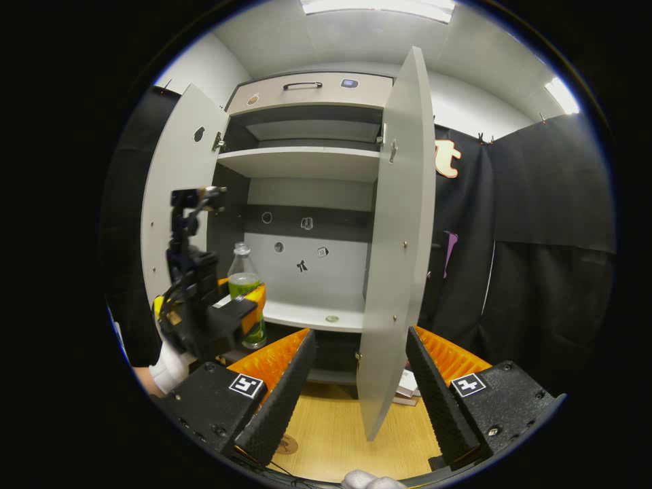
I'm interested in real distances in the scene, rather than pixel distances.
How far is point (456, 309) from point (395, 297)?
1.046 meters

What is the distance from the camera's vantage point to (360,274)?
2.187 ft

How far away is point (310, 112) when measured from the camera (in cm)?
46.0

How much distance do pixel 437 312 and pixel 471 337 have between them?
0.387 metres

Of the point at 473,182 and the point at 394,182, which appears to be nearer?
the point at 394,182

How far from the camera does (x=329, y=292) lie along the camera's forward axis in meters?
0.688

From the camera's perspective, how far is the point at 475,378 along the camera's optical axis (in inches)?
2.03

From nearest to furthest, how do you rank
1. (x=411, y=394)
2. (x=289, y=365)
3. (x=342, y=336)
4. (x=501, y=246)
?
(x=289, y=365)
(x=411, y=394)
(x=342, y=336)
(x=501, y=246)

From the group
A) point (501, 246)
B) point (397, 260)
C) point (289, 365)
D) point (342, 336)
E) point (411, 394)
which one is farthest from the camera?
point (501, 246)

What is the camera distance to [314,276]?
0.685 m

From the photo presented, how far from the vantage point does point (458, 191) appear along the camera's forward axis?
0.949 m

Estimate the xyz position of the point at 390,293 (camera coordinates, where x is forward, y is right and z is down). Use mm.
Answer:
(272, 90, 78)

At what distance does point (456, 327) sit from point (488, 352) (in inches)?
12.50

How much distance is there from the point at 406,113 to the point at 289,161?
13.48 inches

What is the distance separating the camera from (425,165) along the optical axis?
0.182m

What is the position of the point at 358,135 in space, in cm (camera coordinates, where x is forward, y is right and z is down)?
(59.2, 9.1, -42.3)

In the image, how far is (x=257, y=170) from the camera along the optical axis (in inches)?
22.96

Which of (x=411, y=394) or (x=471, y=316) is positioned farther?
(x=471, y=316)

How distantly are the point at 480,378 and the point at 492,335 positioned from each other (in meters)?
1.266

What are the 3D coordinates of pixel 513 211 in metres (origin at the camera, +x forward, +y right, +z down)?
(0.756, 1.032, -0.251)

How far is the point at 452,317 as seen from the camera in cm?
97.7

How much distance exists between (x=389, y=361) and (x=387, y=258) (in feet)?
0.581

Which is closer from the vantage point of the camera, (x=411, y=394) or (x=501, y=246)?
(x=411, y=394)
